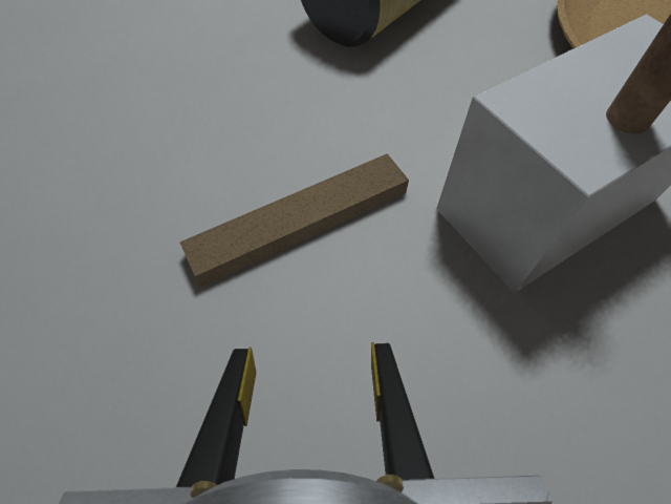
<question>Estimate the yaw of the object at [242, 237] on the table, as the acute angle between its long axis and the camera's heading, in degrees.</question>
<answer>60°</answer>
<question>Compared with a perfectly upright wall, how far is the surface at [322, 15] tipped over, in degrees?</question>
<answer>0°</answer>
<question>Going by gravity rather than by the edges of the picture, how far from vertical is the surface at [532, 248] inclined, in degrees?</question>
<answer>0°</answer>
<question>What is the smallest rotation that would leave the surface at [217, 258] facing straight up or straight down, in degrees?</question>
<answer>1°</answer>
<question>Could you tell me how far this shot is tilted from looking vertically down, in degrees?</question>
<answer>31°</answer>
